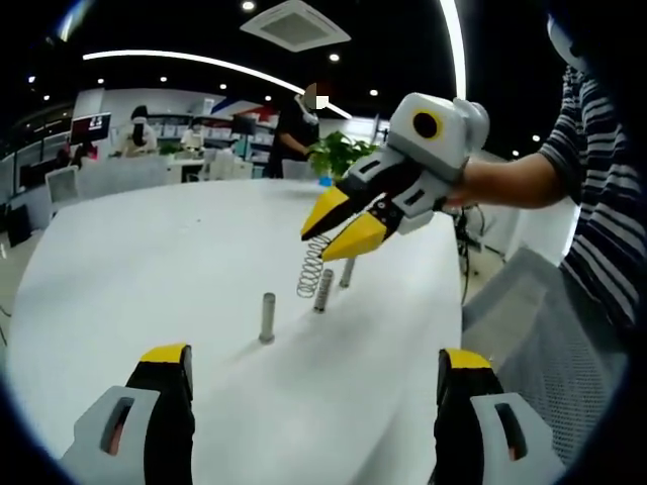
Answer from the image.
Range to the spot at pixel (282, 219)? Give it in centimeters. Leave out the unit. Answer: 58.6
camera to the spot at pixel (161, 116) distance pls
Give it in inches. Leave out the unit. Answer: 110.7
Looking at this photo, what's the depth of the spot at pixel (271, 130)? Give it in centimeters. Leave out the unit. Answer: 428.3
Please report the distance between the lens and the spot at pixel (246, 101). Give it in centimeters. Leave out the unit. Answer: 409.2
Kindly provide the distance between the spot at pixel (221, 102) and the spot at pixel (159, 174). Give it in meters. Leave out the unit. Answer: 4.472
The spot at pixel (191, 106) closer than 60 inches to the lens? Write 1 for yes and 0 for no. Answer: 0
